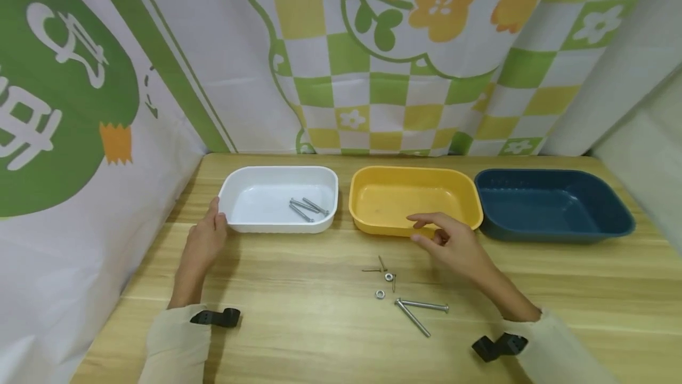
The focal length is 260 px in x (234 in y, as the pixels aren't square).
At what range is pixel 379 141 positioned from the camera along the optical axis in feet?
1.974

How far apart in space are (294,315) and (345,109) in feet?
1.443

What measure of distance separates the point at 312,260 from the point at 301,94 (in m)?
0.363

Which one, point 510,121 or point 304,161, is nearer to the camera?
point 510,121

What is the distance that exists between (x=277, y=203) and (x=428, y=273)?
34.7 cm

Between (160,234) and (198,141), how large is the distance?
288 millimetres

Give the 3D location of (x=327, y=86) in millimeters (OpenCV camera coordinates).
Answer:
(-18, -223, 492)

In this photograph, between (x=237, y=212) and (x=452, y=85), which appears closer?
(x=452, y=85)

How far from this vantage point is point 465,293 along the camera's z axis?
0.443 metres

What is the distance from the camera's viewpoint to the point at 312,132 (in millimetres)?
621

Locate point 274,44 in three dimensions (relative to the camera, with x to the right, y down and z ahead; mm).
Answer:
(-106, -278, 439)

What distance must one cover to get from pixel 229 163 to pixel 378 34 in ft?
1.617

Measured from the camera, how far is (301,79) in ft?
1.587

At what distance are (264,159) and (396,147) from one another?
1.151 feet

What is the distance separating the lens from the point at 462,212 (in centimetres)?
52.5

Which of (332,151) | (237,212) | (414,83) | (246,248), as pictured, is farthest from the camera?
(332,151)

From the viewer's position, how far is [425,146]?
60.9cm

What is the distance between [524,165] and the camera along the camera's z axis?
58.3 cm

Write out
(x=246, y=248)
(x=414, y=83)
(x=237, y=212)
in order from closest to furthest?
(x=414, y=83) < (x=246, y=248) < (x=237, y=212)

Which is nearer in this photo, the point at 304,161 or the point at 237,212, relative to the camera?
the point at 237,212

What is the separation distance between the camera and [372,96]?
51.0 cm

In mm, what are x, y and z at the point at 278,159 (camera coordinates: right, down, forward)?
(-157, -96, 694)

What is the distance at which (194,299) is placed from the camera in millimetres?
393
